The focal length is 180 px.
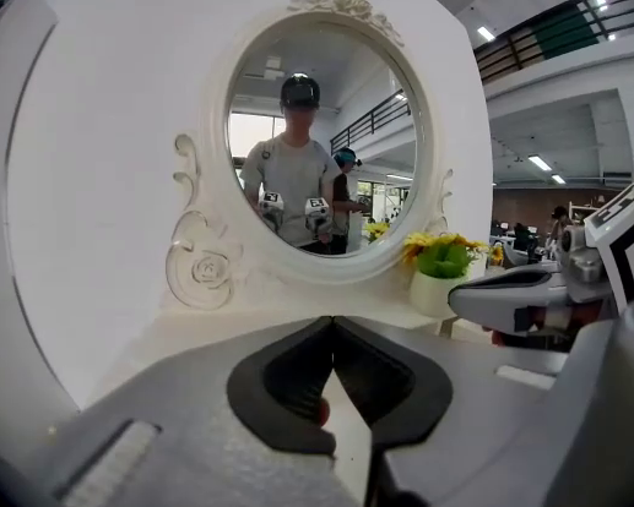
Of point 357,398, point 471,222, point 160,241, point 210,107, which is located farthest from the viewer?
point 471,222

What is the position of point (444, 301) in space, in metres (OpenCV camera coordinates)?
(0.239, 0.099, 0.307)

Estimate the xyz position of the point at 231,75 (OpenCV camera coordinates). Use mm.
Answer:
(-154, -297, 216)

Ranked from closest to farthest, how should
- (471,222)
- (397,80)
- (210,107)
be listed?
1. (210,107)
2. (397,80)
3. (471,222)

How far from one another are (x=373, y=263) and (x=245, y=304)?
0.264m

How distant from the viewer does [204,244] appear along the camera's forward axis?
289mm

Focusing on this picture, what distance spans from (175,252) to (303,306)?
253 millimetres

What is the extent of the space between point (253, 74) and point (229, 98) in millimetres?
90

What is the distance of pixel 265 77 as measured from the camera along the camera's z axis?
27.0cm

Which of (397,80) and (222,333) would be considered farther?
(397,80)

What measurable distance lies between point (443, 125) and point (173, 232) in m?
0.667

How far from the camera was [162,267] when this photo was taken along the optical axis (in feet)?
0.898

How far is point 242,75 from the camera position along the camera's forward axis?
0.794 feet

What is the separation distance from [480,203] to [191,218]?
82.8 centimetres

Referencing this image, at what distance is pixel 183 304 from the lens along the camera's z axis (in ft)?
0.978

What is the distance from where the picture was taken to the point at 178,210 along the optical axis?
26.2 cm

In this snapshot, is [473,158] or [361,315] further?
[473,158]

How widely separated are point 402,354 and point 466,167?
65.2 cm

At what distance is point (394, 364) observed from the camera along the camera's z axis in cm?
6.5

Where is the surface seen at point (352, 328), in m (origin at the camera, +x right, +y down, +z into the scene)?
(0.018, 0.040, 0.094)

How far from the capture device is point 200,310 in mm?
311

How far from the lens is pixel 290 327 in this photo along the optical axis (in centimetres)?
9.7

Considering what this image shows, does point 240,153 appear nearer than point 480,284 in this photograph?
No
